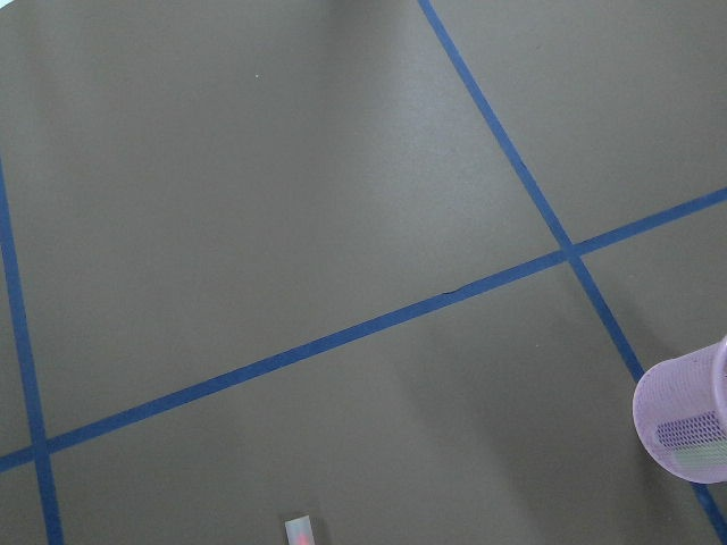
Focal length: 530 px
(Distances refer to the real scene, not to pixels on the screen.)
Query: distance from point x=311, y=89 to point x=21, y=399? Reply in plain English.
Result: The distance from point x=311, y=89 to point x=21, y=399 is 32.8 cm.
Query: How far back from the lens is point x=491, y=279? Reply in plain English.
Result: Seen from the camera, point x=491, y=279 lies at a depth of 39.7 cm.
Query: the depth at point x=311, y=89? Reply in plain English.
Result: Measured from the camera, point x=311, y=89 is 45.7 cm away.
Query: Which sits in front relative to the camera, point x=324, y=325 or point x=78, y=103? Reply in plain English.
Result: Looking at point x=324, y=325 and point x=78, y=103, the camera sits closer to point x=324, y=325.
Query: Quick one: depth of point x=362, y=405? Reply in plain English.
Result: In camera coordinates, point x=362, y=405 has a depth of 36.6 cm.
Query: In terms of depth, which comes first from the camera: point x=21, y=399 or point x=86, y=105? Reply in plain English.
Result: When point x=21, y=399 and point x=86, y=105 are compared by distance to the camera, the closer is point x=21, y=399.
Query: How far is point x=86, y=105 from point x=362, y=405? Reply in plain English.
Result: distance from point x=86, y=105 to point x=362, y=405 is roughly 34.7 cm
